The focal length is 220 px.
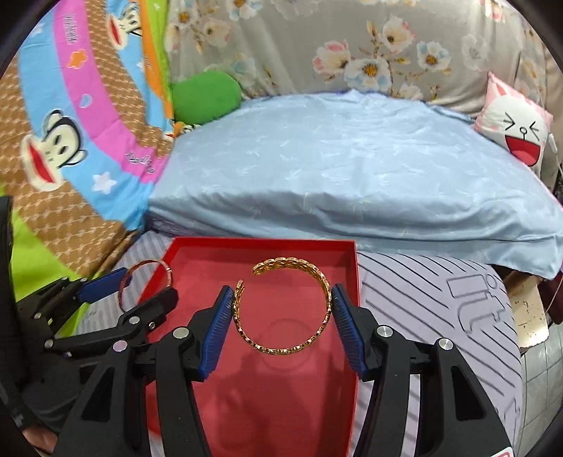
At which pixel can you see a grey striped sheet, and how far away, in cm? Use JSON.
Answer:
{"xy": [440, 305], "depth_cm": 20.0}

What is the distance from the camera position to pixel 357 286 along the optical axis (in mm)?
193

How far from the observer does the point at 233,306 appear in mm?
114

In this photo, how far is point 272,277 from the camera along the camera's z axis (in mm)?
271

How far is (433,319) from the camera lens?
7.54 inches

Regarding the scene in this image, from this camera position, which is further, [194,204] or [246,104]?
[246,104]

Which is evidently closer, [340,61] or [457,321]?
[457,321]

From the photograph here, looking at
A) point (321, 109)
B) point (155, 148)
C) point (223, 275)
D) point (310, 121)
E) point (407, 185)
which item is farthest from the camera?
point (321, 109)

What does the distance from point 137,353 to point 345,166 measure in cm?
40.8

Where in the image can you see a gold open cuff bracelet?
(285, 309)

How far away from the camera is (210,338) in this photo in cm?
7.6

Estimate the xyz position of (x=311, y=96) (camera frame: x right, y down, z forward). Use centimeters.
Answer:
(12.8, -63.0, 82.7)

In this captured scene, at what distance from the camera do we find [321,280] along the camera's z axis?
0.426 feet

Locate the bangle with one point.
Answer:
(144, 281)

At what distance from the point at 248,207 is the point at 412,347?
343 millimetres

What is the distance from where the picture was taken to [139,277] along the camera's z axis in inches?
11.97

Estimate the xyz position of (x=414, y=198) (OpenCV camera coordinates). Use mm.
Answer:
(212, -62, 303)

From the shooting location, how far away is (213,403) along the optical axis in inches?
6.49

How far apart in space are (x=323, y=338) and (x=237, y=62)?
1123mm

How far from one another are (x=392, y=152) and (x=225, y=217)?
38.3 centimetres
